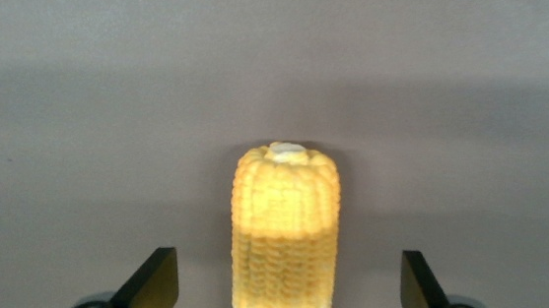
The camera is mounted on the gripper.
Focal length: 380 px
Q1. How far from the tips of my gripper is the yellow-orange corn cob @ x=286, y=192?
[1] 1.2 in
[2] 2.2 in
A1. 1

